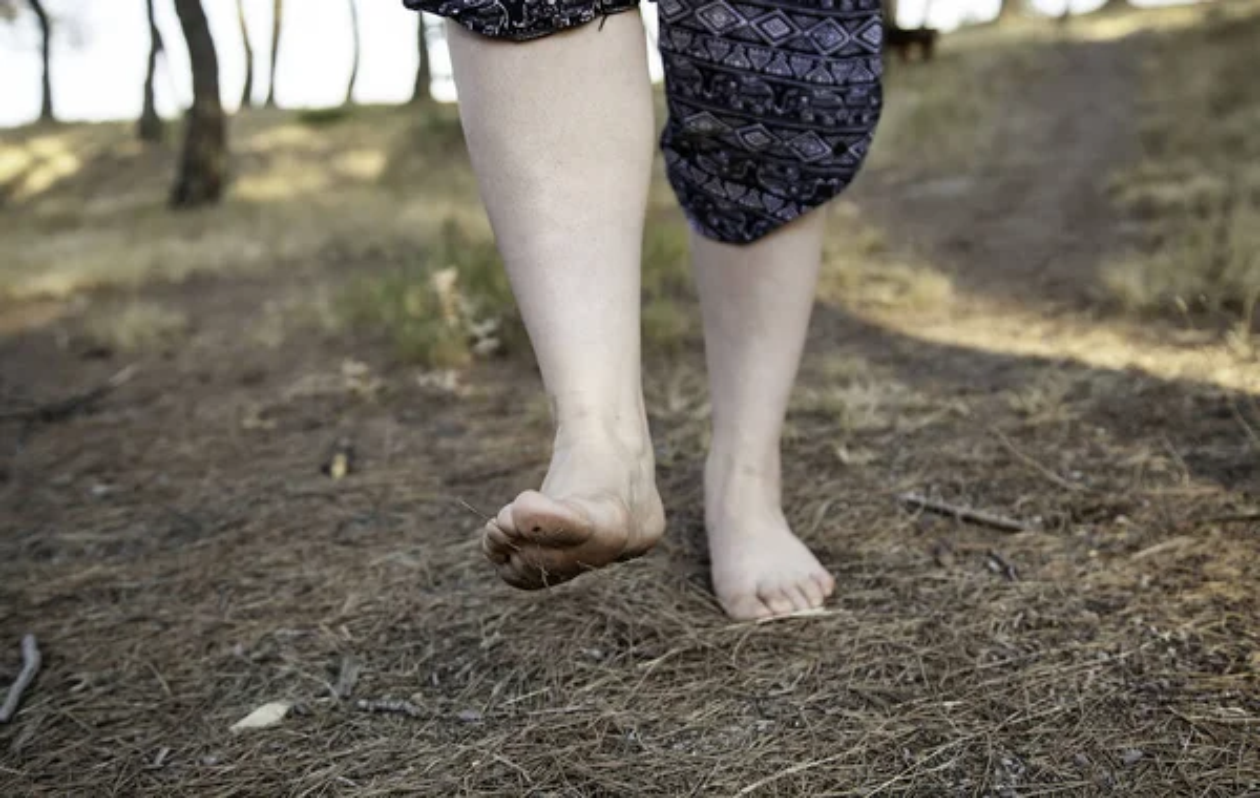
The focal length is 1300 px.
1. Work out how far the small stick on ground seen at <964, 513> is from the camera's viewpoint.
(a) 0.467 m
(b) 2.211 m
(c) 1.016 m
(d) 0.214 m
(c) 1.016 m
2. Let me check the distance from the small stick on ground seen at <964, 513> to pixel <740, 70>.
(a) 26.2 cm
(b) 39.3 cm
(b) 39.3 cm
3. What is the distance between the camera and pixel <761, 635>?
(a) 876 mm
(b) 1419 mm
(a) 876 mm
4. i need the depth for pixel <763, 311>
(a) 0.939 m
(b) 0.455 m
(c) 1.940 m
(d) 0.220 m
(a) 0.939 m
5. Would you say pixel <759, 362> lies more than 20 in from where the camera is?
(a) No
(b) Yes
(b) Yes
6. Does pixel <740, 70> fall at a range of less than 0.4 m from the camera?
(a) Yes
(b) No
(b) No
